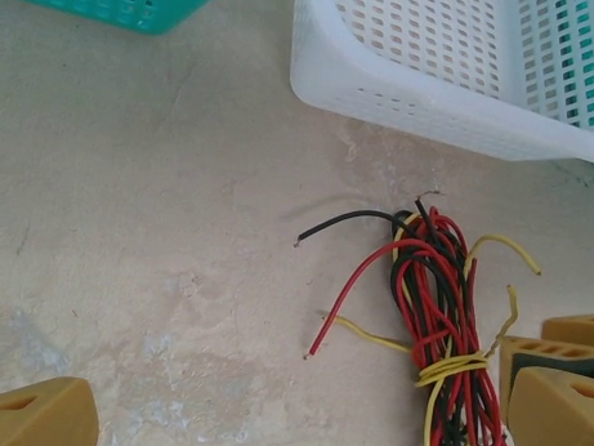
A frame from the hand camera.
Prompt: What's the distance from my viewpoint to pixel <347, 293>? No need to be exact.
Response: ~30 centimetres.

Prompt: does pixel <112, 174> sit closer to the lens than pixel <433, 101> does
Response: Nope.

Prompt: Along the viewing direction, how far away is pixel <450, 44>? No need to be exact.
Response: ~38 centimetres.

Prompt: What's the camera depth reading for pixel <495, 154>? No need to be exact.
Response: ~36 centimetres.

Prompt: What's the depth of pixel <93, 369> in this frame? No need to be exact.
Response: ~24 centimetres.

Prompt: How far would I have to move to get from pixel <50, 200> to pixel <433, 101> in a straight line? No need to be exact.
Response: ~19 centimetres.

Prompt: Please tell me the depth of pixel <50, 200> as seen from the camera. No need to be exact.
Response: ~24 centimetres.

